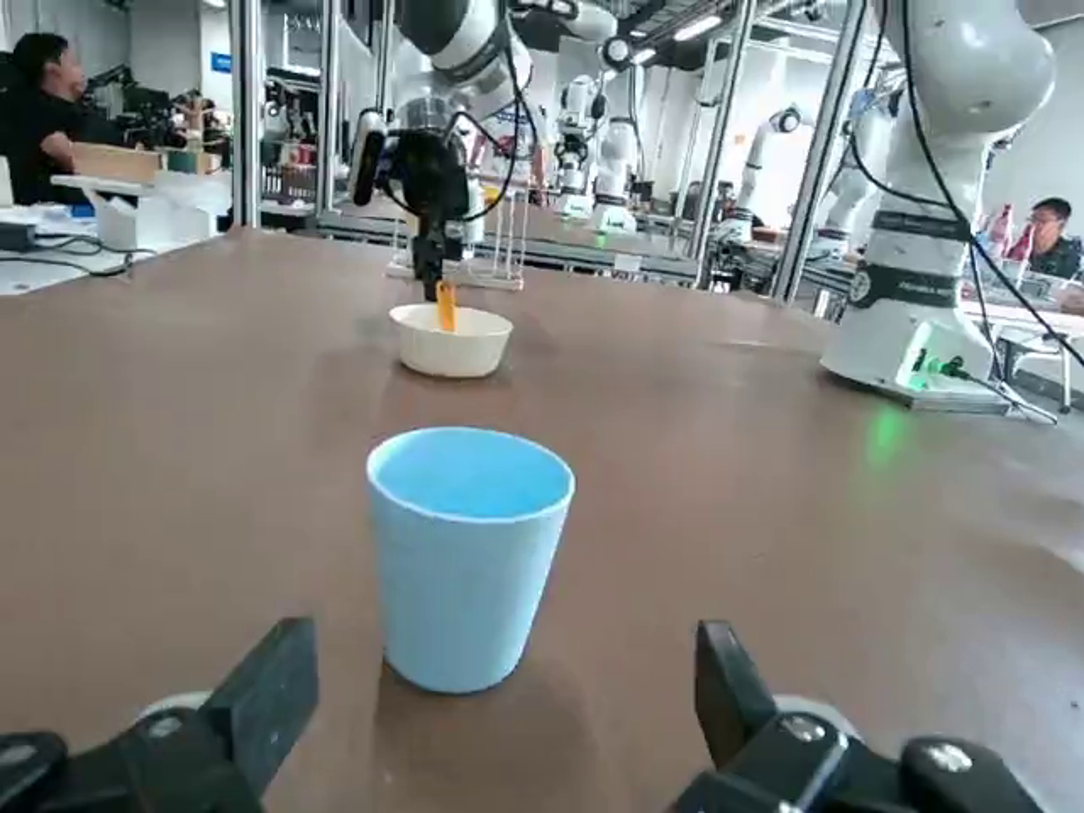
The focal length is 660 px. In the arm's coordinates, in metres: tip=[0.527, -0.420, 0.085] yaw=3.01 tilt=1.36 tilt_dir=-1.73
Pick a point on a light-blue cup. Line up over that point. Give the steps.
Light-blue cup: at (446, 593)
Where the gripper would land: below the picture
Offset right in the picture ≈ -0.022 m
Offset up in the picture ≈ 0.062 m
Picture right, in the arm's axes = (cos(yaw), sin(yaw)) = (cos(3.01), sin(3.01)) = (-0.991, 0.131)
Picture up, in the arm's axes = (-sin(yaw), cos(yaw)) = (-0.131, -0.991)
Move = offset right · picture right + offset up · picture up = -0.022 · (-0.991, 0.131) + 0.062 · (-0.131, -0.991) = (0.014, -0.064) m
New position = tip + move = (0.527, -0.420) + (0.014, -0.064) = (0.541, -0.484) m
Length of the move = √(0.014² + (-0.064)²) = 0.066 m
Already lined up (within 0.02 m)? 0.066 ≥ 0.02, so no
